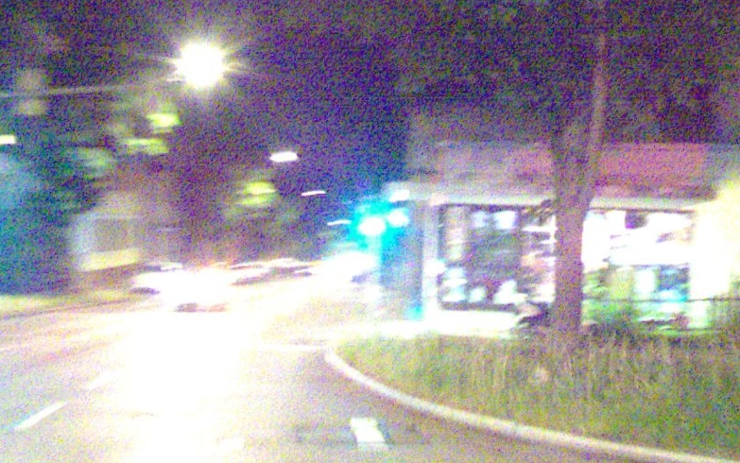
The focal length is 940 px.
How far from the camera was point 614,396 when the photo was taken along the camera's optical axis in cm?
801

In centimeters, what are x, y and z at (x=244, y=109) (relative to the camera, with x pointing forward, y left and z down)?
(6402, 846, -799)

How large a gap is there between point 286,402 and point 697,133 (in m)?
24.2

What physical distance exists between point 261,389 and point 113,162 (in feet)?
73.6

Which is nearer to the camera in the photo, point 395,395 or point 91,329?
point 395,395

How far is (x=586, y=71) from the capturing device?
36.6 ft

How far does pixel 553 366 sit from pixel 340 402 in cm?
263

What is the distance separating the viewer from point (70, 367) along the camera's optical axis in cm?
1441

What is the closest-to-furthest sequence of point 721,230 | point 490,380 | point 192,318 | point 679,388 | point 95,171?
1. point 679,388
2. point 490,380
3. point 721,230
4. point 192,318
5. point 95,171

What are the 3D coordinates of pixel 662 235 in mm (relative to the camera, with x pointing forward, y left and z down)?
(22562, -7054, 102)

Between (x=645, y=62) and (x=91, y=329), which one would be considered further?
(x=91, y=329)

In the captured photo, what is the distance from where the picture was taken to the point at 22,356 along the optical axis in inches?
634

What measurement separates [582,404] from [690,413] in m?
1.07

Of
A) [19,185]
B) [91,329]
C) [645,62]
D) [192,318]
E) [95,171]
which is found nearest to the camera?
[645,62]

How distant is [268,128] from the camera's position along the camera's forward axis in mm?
63837

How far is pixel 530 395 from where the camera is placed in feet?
30.0

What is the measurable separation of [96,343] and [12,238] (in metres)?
18.3

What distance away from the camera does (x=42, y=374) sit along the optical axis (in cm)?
1334

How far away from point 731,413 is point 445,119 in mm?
24367

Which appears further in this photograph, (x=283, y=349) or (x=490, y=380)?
(x=283, y=349)

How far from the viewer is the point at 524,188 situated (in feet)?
59.2

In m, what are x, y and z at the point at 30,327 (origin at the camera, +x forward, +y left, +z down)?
(23.12, 8.29, 2.29)

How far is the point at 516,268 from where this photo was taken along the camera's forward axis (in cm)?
1928
